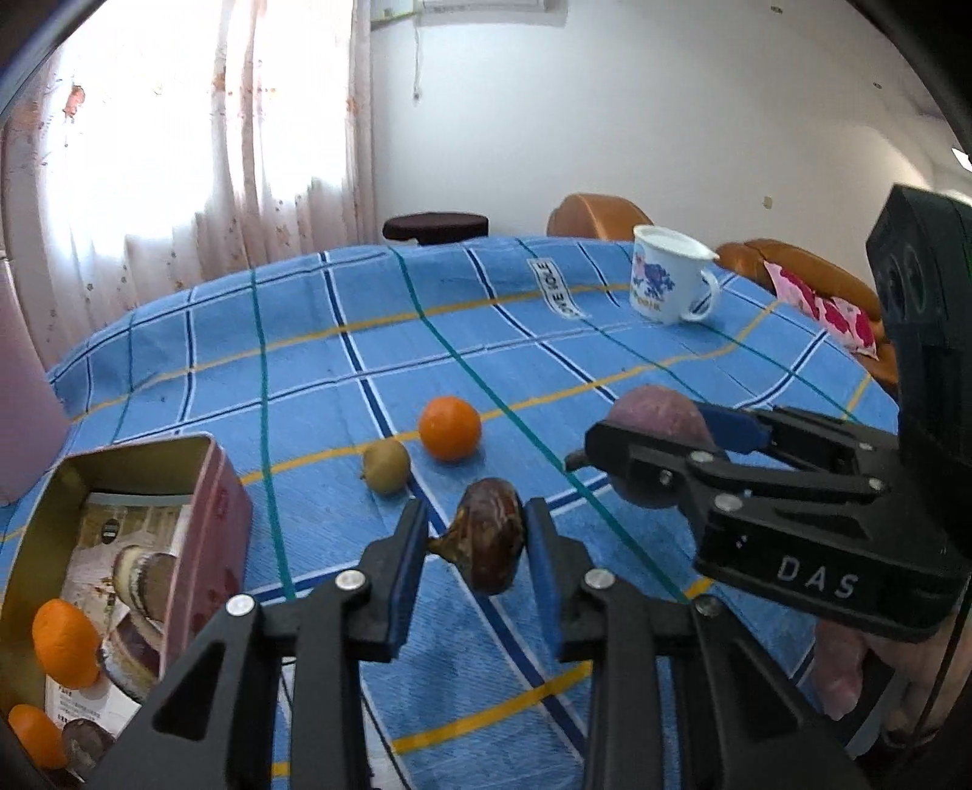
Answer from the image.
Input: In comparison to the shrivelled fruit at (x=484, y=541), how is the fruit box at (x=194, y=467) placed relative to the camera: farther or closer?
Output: farther
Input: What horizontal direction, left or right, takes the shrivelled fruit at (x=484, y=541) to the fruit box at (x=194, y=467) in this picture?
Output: left
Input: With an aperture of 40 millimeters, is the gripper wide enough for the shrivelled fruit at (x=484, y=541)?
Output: Yes.
